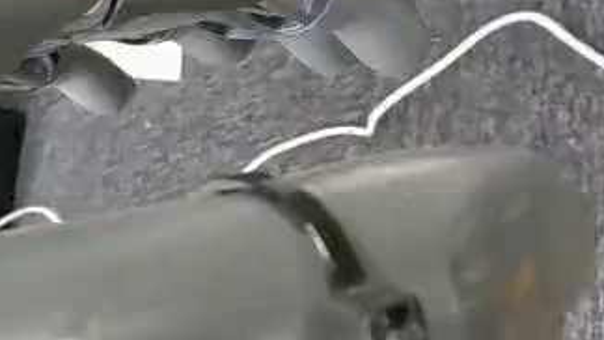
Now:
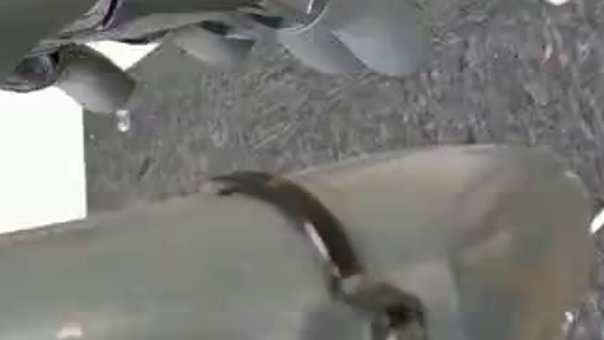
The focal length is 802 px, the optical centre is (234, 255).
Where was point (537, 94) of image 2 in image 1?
out of view
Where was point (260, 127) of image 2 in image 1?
out of view
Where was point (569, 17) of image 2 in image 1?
out of view
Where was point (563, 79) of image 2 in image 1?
out of view
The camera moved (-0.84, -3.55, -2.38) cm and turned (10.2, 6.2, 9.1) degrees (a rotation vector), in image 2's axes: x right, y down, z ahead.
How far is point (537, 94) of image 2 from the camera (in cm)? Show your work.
In image 1: out of view, so can't triangulate
Estimated depth: about 73.7 cm
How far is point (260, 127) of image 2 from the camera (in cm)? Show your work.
In image 1: out of view, so can't triangulate
Estimated depth: about 99.3 cm
